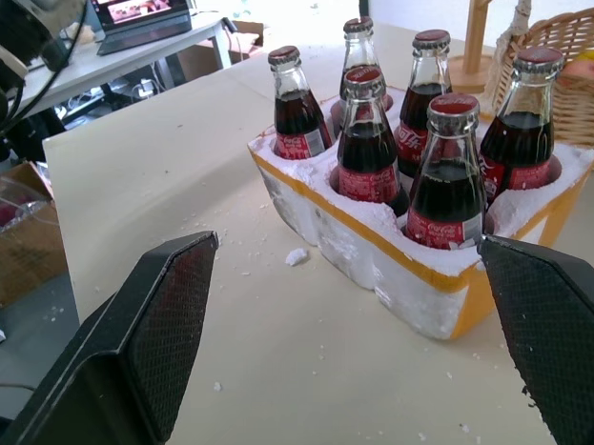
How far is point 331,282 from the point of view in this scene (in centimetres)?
36.1

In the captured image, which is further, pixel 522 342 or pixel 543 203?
pixel 543 203

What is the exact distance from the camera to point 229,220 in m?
0.456

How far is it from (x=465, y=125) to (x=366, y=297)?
18.1 cm

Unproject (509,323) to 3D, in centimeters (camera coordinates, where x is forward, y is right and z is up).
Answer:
(8.8, 5.0, -2.4)

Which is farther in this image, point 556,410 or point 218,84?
point 218,84

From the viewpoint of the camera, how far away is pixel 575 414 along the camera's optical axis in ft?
0.218

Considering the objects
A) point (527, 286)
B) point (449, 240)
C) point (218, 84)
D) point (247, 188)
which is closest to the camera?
point (527, 286)

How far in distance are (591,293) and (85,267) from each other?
19.12 inches

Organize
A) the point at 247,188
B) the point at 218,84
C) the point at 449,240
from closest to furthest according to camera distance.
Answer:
the point at 449,240 → the point at 247,188 → the point at 218,84

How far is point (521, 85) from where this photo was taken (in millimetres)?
242

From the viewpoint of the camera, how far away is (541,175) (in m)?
0.264

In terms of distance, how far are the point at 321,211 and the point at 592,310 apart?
0.838 feet

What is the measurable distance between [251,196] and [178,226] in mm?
98

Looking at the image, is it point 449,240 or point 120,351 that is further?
point 449,240

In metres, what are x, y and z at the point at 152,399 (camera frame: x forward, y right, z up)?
(0.062, -0.024, -0.030)

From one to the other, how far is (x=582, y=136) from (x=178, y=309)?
45.9cm

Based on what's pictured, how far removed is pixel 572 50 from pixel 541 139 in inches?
13.46

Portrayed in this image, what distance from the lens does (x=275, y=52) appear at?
0.319 meters

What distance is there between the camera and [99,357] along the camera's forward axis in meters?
0.055

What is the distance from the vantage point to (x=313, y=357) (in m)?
0.307

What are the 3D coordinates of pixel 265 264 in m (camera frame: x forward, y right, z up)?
(0.393, -0.033, -0.044)

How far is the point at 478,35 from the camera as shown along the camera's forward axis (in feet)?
1.968
